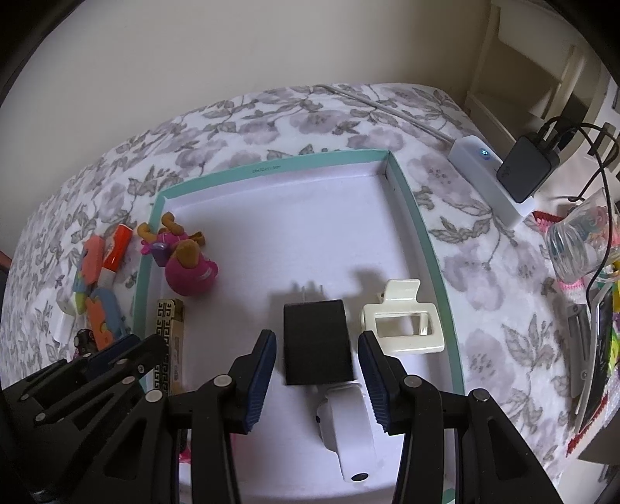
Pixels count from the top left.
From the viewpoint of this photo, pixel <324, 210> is 0.203m away.
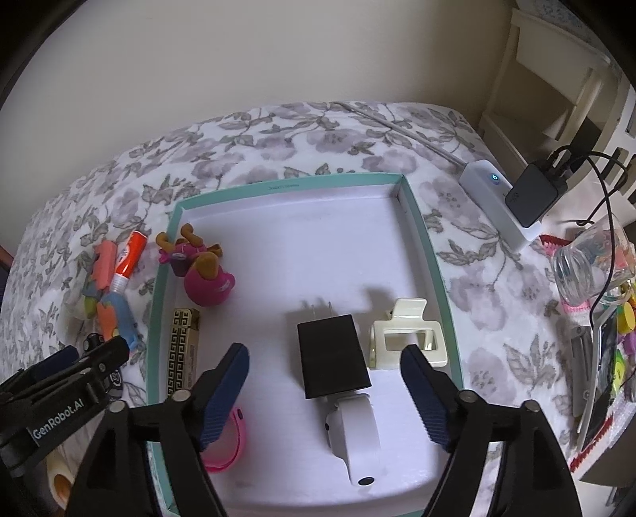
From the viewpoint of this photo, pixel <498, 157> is 0.332m away.
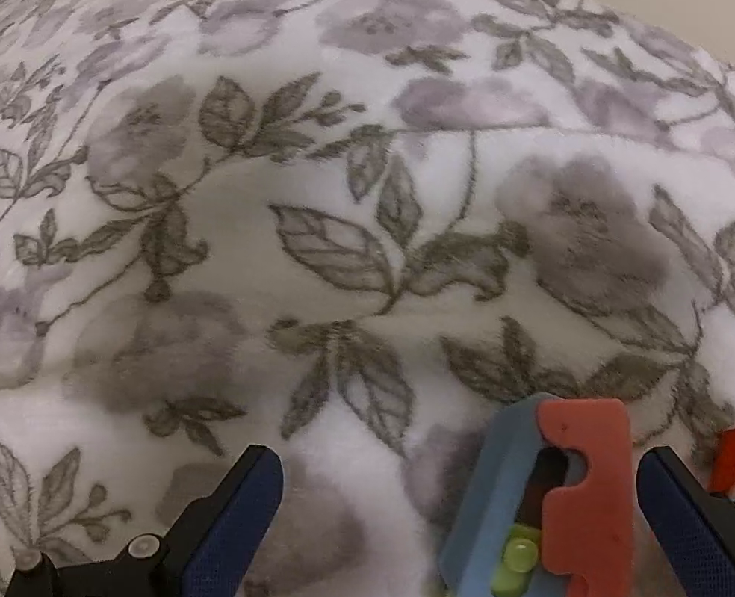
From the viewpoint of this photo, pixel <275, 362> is 0.144m away.
